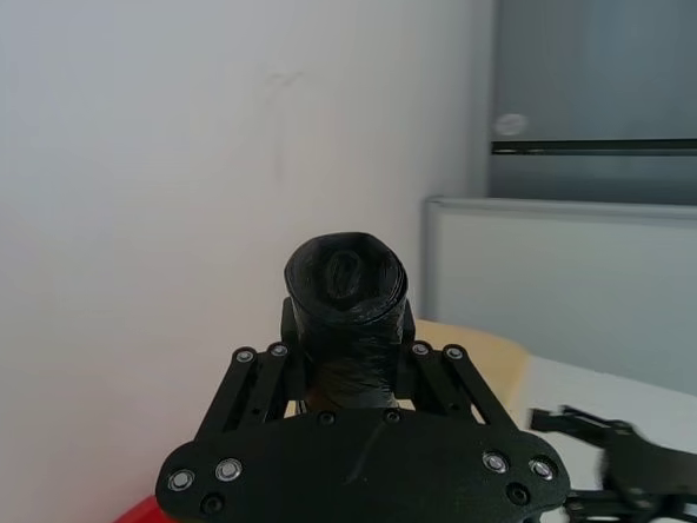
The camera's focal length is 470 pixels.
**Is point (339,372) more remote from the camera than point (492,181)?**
No.

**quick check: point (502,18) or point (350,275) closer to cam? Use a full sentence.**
Of point (502,18) and point (350,275), nearest the camera position is point (350,275).

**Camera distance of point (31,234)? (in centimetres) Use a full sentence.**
Seen from the camera, point (31,234) lies at a depth of 37 centimeters.

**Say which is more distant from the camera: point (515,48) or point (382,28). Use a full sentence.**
From the camera's viewpoint, the farther of point (515,48) and point (382,28) is point (515,48).

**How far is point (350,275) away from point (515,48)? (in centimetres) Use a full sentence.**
Point (515,48) lies at a distance from point (350,275) of about 104 centimeters.

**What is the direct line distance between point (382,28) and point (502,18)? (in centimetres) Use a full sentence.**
The real-world distance between point (382,28) and point (502,18) is approximately 42 centimeters.

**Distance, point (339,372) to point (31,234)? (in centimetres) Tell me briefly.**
Straight-line distance, point (339,372) to point (31,234): 34 centimeters.

